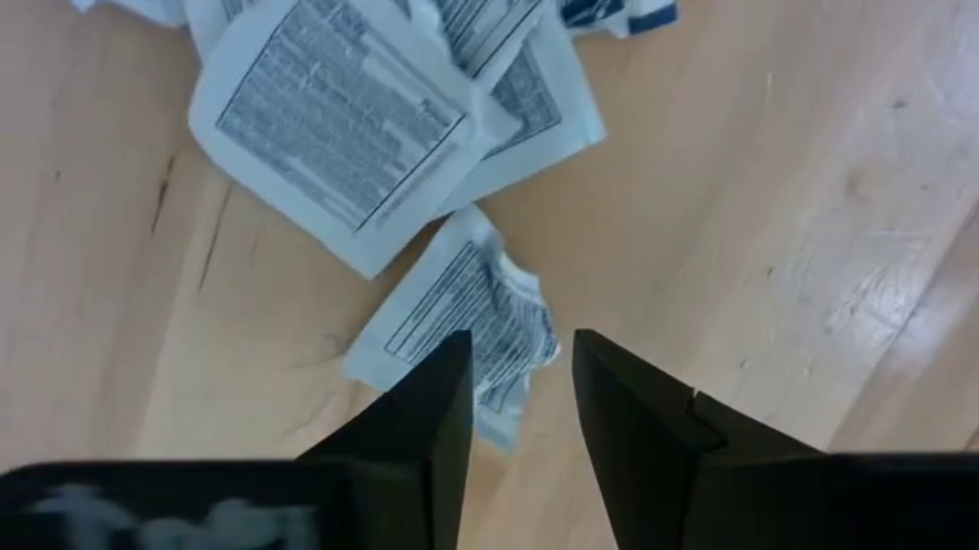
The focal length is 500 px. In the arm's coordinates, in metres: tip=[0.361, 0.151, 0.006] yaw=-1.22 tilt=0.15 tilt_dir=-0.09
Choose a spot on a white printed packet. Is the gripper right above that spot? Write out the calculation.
White printed packet: at (464, 291)
Going straight down, the gripper lands at: (528, 341)
Gap right in the image ≈ -0.014 m
Gap up in the image ≈ 0.014 m
Image right, in the arm's axes = (cos(yaw), sin(yaw)) = (cos(-1.22), sin(-1.22)) = (0.344, -0.939)
Image up, in the arm's axes = (-sin(yaw), cos(yaw)) = (0.939, 0.344)
Move = gap right · image right + gap up · image up = -0.014 · (0.344, -0.939) + 0.014 · (0.939, 0.344) = (0.008, 0.018) m
New position = tip + move = (0.361, 0.151) + (0.008, 0.018) = (0.369, 0.169) m
Distance to move = √(0.008² + 0.018²) = 0.01970 m
Lined up (within 0.02 m)? 0.01970 < 0.02, so yes
